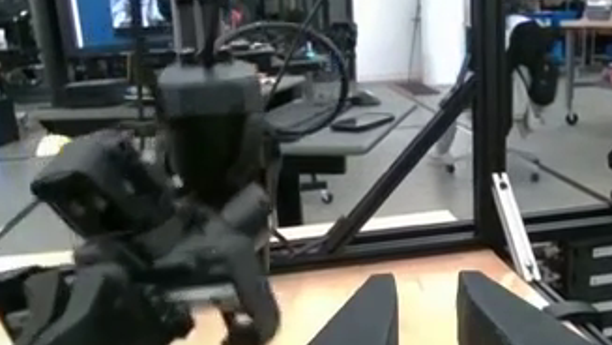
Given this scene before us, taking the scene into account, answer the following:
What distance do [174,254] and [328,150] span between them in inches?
35.25

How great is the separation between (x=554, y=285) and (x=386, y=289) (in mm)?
807

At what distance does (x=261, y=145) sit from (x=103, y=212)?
101mm

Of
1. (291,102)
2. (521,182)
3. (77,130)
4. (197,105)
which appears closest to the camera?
(197,105)

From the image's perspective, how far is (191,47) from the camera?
0.390m

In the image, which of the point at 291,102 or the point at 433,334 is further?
the point at 291,102

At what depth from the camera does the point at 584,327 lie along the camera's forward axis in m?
0.591

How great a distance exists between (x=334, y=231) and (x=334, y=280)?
0.269 ft

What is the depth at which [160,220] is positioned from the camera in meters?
0.321

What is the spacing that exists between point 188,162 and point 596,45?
5.891m

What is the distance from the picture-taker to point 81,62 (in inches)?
54.57

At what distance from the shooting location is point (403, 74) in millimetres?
5649

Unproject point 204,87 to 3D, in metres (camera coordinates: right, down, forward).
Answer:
(-0.055, -0.047, 0.344)

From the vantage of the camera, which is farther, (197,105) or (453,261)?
(453,261)

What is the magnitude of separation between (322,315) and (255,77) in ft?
1.228

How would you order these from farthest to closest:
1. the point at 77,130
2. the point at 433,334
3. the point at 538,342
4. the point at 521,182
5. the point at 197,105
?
the point at 521,182 > the point at 77,130 > the point at 433,334 > the point at 197,105 > the point at 538,342

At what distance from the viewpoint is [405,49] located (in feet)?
18.255

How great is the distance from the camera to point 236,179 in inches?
14.47

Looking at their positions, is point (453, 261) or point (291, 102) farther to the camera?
point (291, 102)

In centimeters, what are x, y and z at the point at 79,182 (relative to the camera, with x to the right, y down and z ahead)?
(-10.9, 0.5, 30.6)

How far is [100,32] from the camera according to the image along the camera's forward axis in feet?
4.411

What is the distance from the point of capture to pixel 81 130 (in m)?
1.356

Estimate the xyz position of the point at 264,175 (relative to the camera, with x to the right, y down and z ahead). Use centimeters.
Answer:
(-2.7, 0.2, 41.3)
